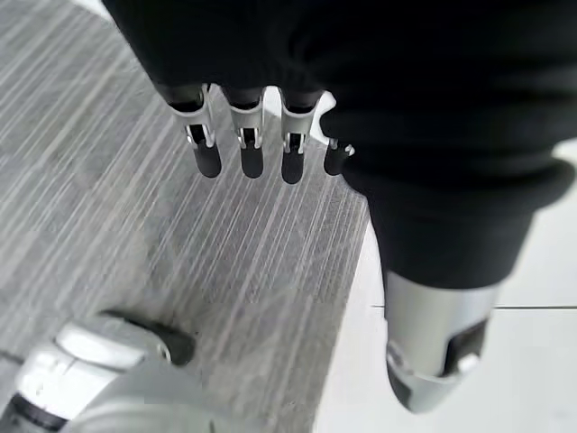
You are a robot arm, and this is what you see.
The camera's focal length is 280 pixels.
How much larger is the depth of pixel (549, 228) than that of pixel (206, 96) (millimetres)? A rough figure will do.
227 millimeters.
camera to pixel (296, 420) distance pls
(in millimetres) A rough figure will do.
605 millimeters.
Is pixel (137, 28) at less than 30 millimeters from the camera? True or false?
False.
